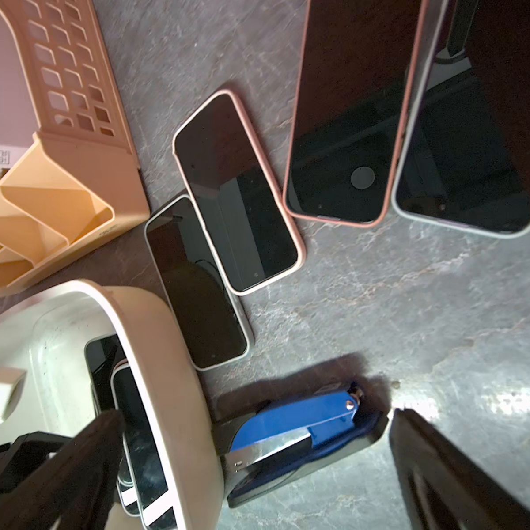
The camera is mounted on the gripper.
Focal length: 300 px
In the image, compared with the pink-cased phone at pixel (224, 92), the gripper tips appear lower.
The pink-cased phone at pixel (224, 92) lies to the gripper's left.
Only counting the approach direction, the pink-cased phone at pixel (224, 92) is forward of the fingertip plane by 20.9 cm.
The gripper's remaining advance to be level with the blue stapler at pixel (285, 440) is 8.8 cm.
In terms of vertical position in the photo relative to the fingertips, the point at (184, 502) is further down.
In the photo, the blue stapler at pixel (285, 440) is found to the right of the gripper.
